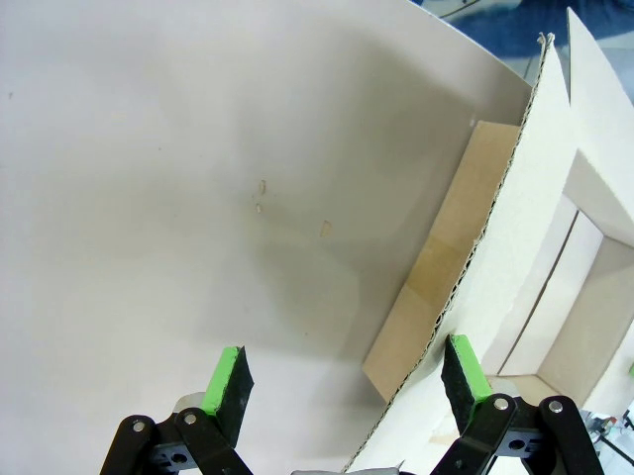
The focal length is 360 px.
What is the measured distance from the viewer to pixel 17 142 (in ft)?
0.550

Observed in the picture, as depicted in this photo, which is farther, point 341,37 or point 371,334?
point 371,334

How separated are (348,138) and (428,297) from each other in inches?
5.44

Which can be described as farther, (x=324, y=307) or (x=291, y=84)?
(x=324, y=307)

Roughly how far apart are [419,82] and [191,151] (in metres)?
0.174

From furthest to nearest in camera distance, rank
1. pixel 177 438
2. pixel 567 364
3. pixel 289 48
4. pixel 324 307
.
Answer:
pixel 567 364
pixel 324 307
pixel 289 48
pixel 177 438

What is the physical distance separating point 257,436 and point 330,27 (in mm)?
355

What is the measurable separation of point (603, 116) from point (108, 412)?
0.489 metres

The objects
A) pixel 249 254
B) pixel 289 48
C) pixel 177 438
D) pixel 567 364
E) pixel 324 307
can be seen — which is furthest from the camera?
pixel 567 364

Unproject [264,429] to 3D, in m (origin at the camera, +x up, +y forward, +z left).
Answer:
(-0.179, 0.311, 0.050)

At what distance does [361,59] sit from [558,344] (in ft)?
1.525

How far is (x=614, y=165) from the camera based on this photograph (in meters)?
0.232

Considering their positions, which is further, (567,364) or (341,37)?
(567,364)

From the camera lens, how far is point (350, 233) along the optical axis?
27.1cm

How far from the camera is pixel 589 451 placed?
63 millimetres

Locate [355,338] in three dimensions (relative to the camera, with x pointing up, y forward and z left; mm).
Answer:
(-85, 308, -33)

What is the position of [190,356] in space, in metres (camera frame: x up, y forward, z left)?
(-0.089, 0.259, 0.099)

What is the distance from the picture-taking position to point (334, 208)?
0.260 m

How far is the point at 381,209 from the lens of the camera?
0.274 m

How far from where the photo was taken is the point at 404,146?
0.263m

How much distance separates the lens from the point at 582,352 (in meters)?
0.385

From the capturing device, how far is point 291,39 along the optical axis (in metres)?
0.210

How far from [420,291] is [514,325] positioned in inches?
7.39
